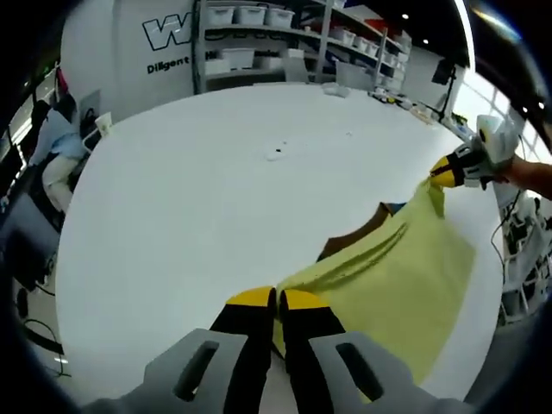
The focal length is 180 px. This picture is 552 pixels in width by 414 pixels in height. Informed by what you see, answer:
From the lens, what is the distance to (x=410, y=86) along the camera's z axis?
3.101m

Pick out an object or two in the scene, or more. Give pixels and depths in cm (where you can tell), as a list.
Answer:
- large round white table [216,233]: 20.4 cm
- pale yellow-green fabric garment [392,276]: 17.0 cm
- brown flat panel [355,237]

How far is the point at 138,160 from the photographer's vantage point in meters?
0.292

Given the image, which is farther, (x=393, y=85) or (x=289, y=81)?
(x=393, y=85)

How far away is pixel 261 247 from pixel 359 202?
161 mm

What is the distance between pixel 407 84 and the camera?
10.350 feet

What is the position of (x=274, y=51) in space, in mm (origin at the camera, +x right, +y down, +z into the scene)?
(-73, -2235, 1934)

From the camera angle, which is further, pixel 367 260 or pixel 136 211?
pixel 136 211

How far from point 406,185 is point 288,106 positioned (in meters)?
0.427

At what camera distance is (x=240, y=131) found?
0.378 meters

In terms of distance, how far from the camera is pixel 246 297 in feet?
0.309

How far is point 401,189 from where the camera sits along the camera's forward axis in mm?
295

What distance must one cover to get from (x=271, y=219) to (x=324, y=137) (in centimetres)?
26.8

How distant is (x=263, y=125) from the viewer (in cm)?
40.7

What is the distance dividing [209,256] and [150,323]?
10.4 cm

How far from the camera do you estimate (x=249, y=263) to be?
184mm

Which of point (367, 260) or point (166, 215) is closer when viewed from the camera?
point (367, 260)

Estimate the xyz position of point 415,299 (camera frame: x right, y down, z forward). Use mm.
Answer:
(152, 104, 143)
